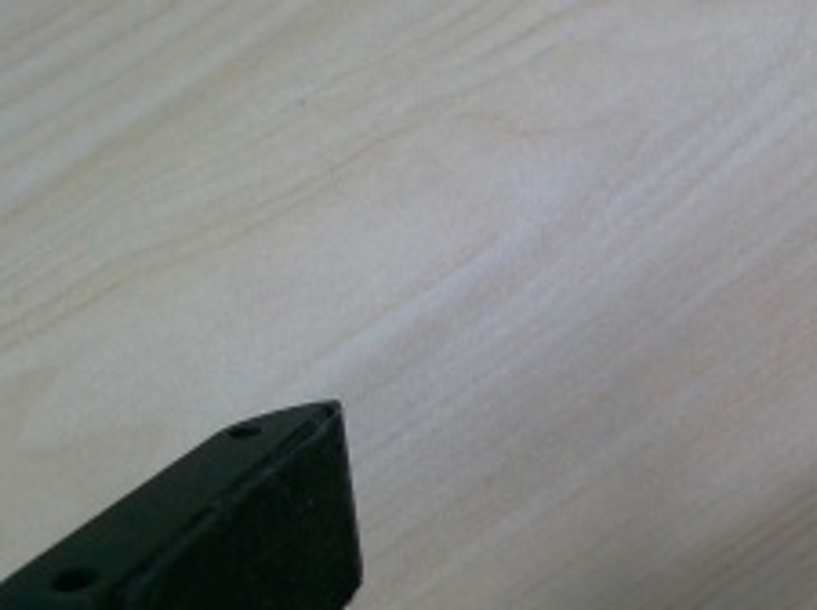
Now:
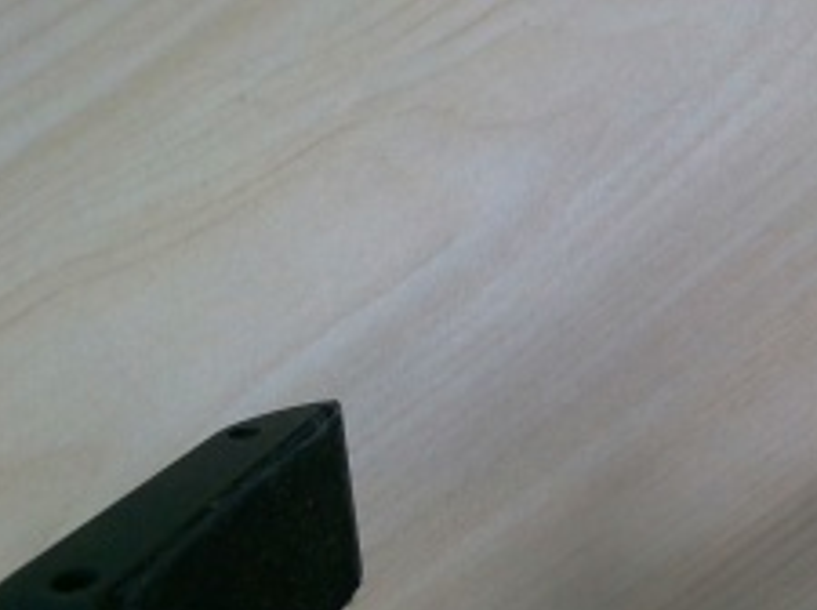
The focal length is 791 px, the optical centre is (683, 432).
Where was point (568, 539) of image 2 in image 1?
[601, 523]
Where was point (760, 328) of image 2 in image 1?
[788, 326]
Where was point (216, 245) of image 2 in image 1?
[274, 238]
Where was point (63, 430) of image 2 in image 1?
[124, 410]
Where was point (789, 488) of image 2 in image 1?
[814, 478]
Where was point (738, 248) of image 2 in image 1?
[769, 250]
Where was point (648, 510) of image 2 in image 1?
[678, 497]
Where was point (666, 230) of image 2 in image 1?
[700, 232]
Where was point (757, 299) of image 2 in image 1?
[785, 299]
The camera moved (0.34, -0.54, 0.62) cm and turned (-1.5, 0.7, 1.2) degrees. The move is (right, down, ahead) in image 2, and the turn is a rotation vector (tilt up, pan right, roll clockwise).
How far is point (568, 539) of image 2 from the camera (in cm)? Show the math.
Match in image 1: (601, 523)
Lens distortion: small
With the camera's turn undone = (601, 523) rotated by (1.5, -0.7, -1.2) degrees = (593, 504)
Disparity in y = 504 - 539 = -35 px
Pixels from centre = 504 - 432 = 72 px
Depth = (focal length × move down - pixels from centre × move ahead) / disparity = (791 × (-0.54) - 72 × 0.62) / (-35) = (-427.14 - 44.64) / (-35) = -471.78 / (-35) = 13.5 cm
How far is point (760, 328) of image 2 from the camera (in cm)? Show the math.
Match in image 1: (788, 326)
Lens distortion: small
With the camera's turn undone = (788, 326) rotated by (1.5, -0.7, -1.2) degrees = (776, 303)
Disparity in y = 303 - 328 = -25 px
Pixels from centre = 303 - 432 = -129 px
Depth = (focal length × move down - pixels from centre × move ahead) / disparity = (791 × (-0.54) - (-129) × 0.62) / (-25) = (-427.14 - (-79.98)) / (-25) = -347.16 / (-25) = 13.9 cm
